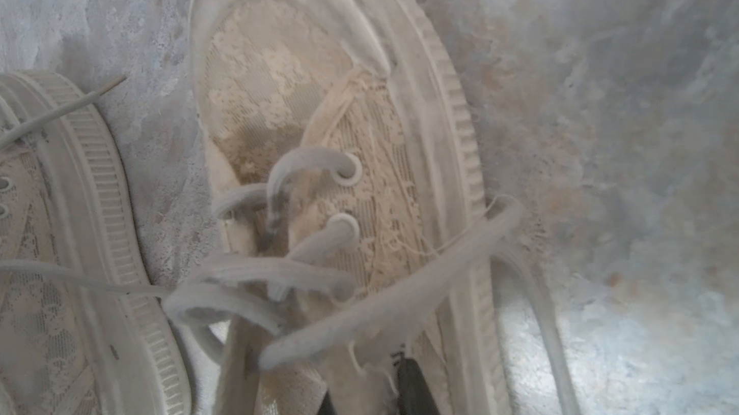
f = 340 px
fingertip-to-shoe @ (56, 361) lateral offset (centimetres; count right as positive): -16
